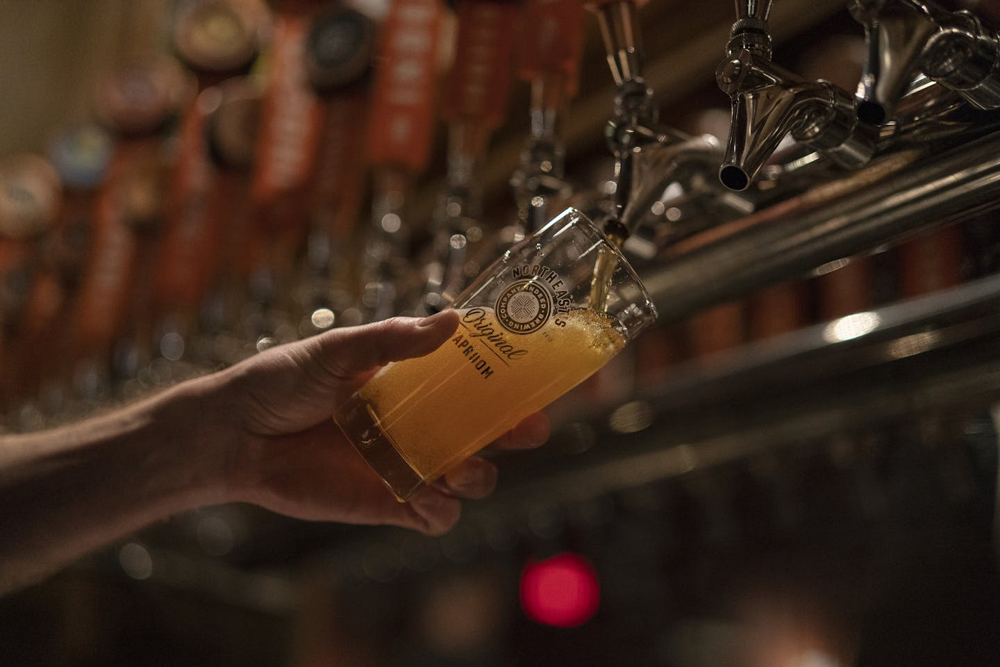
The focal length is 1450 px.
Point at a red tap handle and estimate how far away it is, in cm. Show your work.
Location: (188, 219)
Opposite edges: (180, 305), (204, 91)
Apparent size = sqrt((204 - 180)**2 + (305 - 91)**2) = 215 px
Actual size ~ 17.5 cm
Distance = focal length * actual size / apparent size = 1450 * 17.5 / 215 = 118.0 cm
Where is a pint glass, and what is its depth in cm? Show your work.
Location: (502, 353)
Opposite edges: (367, 461), (622, 257)
Apparent size = sqrt((622 - 367)**2 + (461 - 257)**2) = 327 px
Actual size ~ 14.2 cm
Distance = focal length * actual size / apparent size = 1450 * 14.2 / 327 = 63.0 cm
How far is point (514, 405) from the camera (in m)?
0.634
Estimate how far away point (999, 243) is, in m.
0.726
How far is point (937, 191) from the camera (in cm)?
64.3
